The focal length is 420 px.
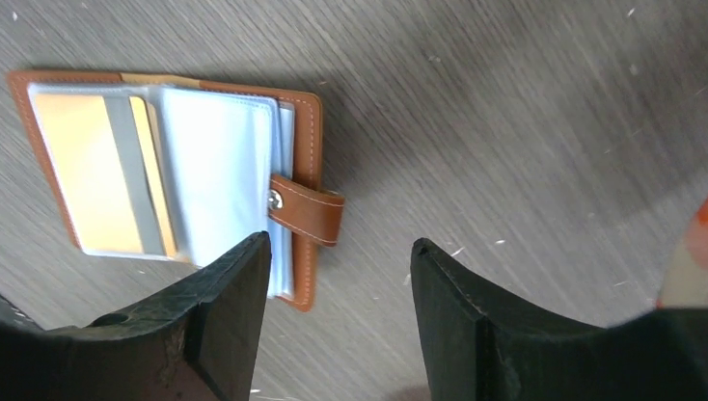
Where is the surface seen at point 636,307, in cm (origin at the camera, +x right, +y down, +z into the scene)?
(14.1, 5.3, 21.0)

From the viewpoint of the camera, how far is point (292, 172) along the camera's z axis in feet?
0.570

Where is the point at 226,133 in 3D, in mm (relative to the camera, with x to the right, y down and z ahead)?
(-54, -28, 175)

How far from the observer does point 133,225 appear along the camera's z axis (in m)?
0.212

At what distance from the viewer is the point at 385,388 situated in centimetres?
26.4

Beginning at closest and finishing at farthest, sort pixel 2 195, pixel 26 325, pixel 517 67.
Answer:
pixel 517 67 < pixel 2 195 < pixel 26 325

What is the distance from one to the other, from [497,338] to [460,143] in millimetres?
128

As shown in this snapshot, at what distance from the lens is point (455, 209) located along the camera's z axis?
19.9 cm

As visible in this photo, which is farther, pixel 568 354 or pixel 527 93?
pixel 527 93

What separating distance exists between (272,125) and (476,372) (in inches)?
4.84

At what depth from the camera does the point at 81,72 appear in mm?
189

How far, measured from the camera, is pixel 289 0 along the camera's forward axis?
0.165 meters

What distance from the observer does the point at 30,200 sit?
0.233 meters

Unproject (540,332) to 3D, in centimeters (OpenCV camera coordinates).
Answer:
(3.0, 2.1, 6.6)

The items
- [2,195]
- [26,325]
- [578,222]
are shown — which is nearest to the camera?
[578,222]

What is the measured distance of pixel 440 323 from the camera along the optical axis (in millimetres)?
105

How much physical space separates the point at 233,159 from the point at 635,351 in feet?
0.530

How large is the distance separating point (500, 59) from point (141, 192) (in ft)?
0.572

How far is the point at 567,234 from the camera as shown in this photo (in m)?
0.197

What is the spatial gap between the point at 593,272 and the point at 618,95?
86 millimetres

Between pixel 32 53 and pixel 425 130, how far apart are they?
7.37 inches

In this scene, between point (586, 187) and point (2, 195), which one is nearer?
point (586, 187)

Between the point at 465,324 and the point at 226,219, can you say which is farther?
the point at 226,219
